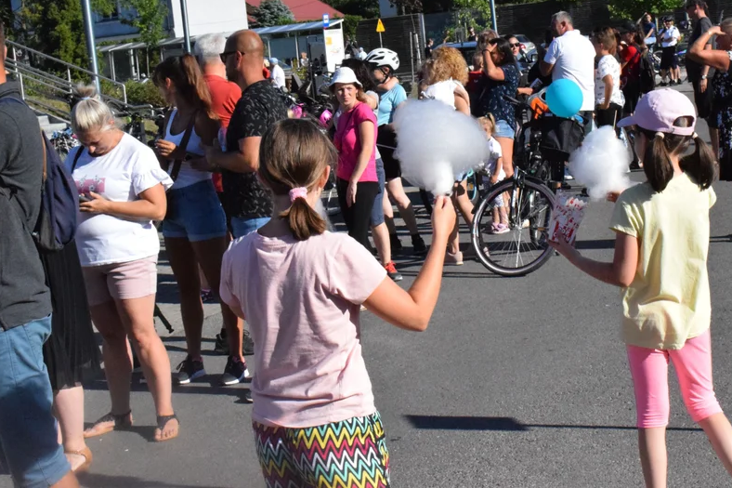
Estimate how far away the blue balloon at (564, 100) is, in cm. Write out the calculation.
Endpoints: (564, 78), (564, 118)
Physical size ≈ 26.4 cm
Size in pixels = 118 - 78 = 40 px
Focal length ≈ 990 px
Depth = focal length × physical size / size in pixels = 990 × 26.4 / 40 = 653.4 cm
